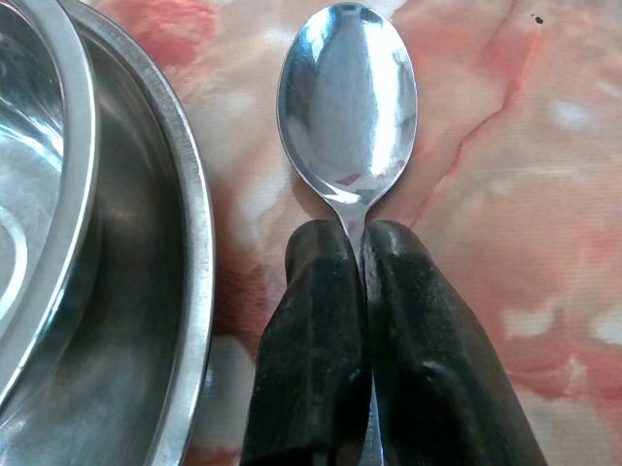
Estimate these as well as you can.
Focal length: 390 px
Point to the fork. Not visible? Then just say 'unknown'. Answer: unknown
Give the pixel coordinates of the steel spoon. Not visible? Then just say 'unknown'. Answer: (347, 102)
